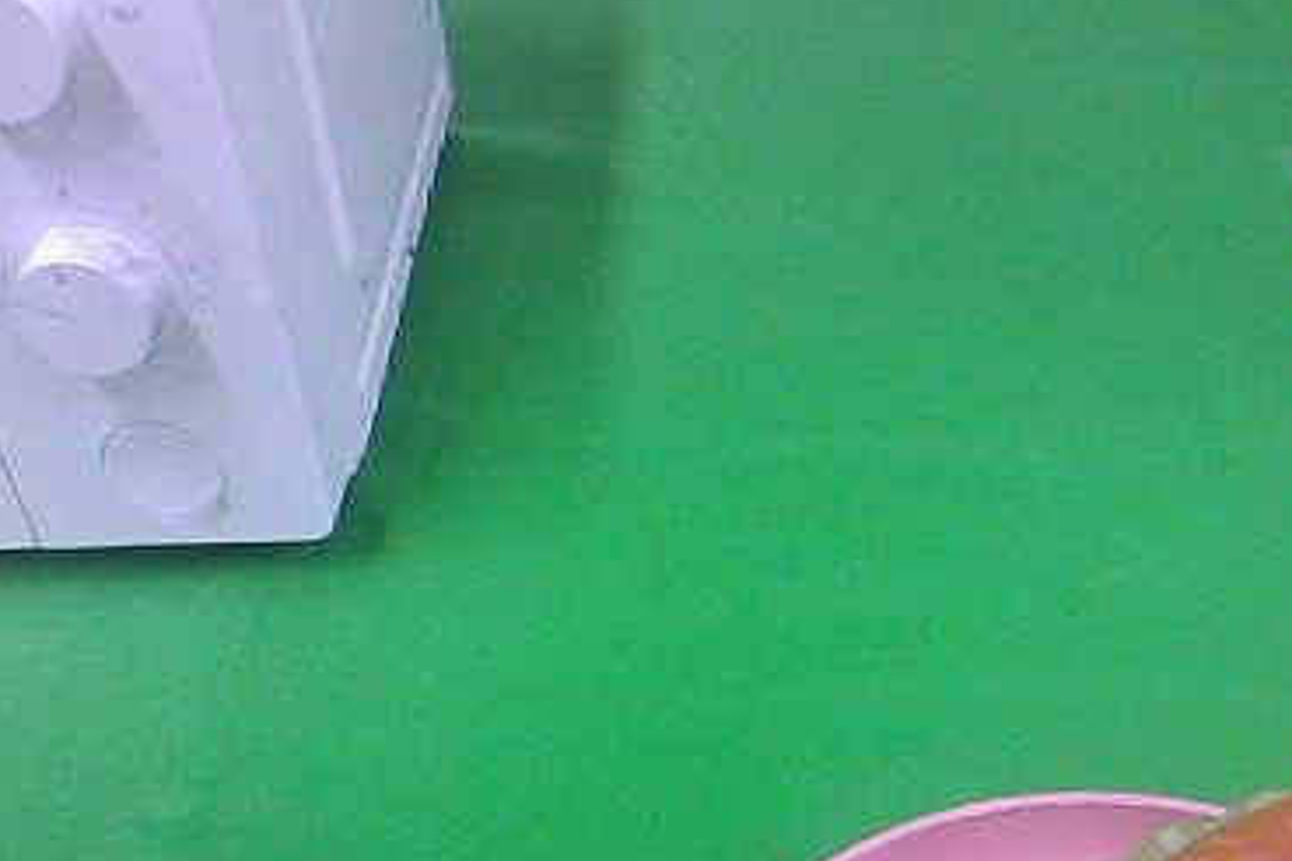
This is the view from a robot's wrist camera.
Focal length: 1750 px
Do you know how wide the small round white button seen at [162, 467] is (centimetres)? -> Approx. 3.4 cm
